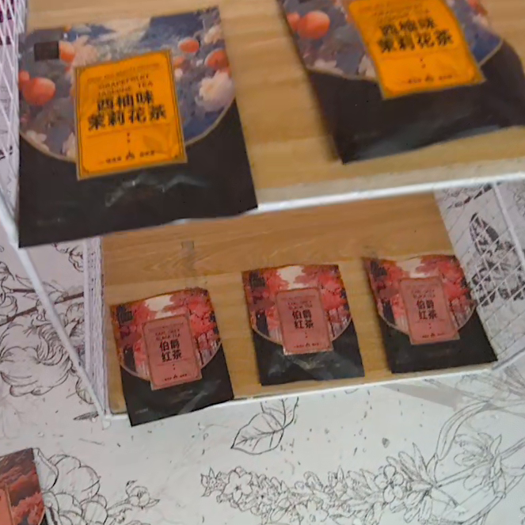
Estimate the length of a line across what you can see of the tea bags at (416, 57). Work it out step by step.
Physical span: about 7.4 cm
Edges: (308, 75), (506, 43)
Apparent span = sqrt((506 - 308)^2 + (75 - 43)^2) = 201 px
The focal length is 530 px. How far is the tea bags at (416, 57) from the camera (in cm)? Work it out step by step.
Distance = focal length * physical span / apparent span = 530 * 7.4 / 201 = 19.5 cm
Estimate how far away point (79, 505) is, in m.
0.371
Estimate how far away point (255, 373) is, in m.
0.390
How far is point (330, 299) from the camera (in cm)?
41.0
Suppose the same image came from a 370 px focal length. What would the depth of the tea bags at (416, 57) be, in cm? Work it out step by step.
Distance = focal length * physical span / apparent span = 370 * 7.4 / 201 = 13.6 cm
